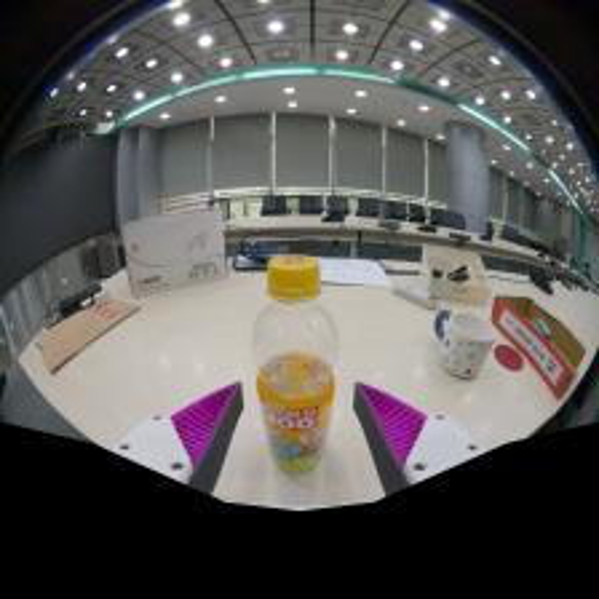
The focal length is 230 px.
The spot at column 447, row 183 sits 142in from the camera.
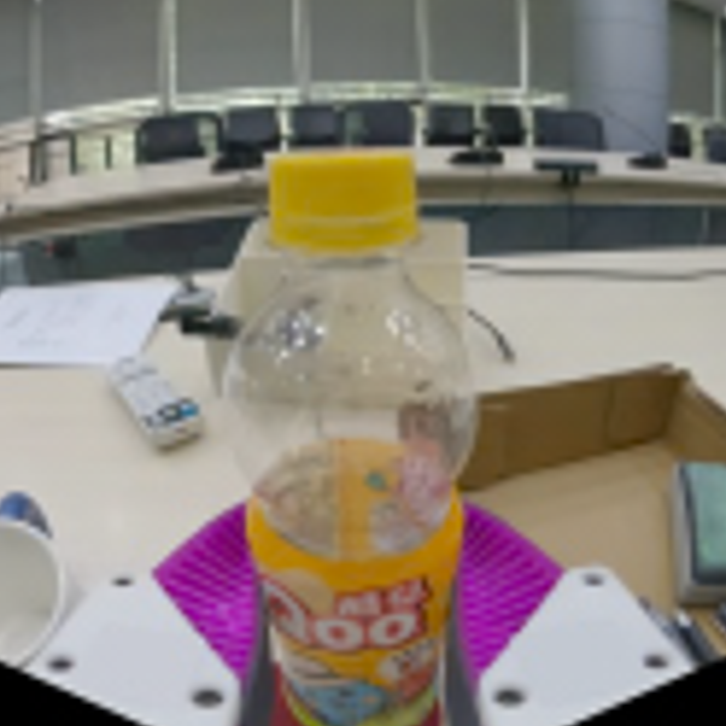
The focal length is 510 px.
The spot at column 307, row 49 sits 177in from the camera.
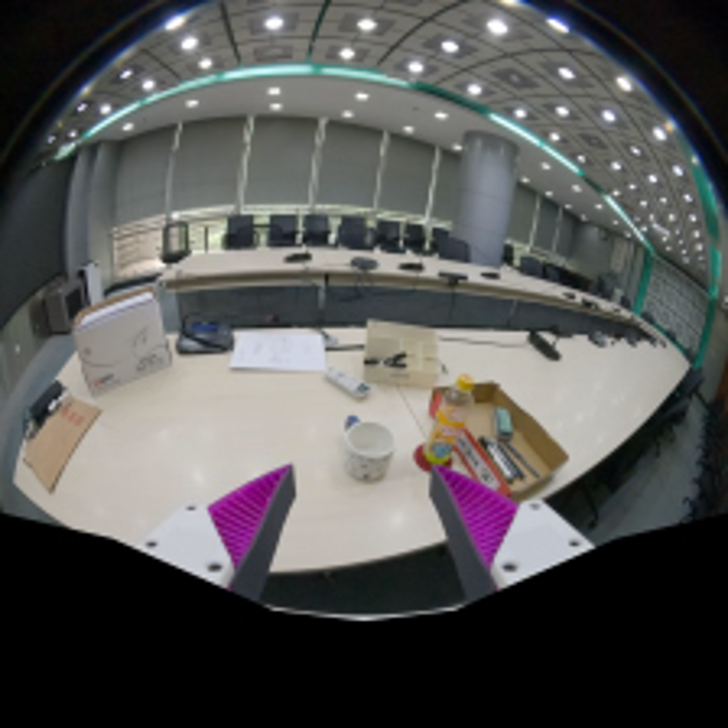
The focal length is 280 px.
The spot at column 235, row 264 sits 75in from the camera.
